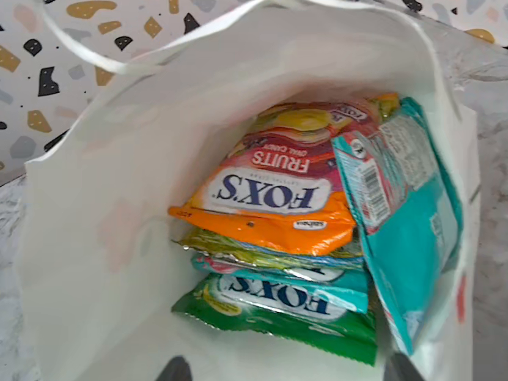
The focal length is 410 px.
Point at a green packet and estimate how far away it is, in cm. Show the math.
Position in the image: (233, 303)
Edge pixels: (189, 291), (374, 335)
Size in the image = √((374 − 189)² + (335 − 291)²) = 190 px
Actual size ≈ 13.0 cm
Distance from the camera = focal length × actual size ÷ size in the image = 410 × 13.0 ÷ 190 = 28.1 cm
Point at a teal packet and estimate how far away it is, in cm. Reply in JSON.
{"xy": [404, 207], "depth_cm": 26.6}
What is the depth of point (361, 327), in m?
0.258
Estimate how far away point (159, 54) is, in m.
0.160
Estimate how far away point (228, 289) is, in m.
0.289
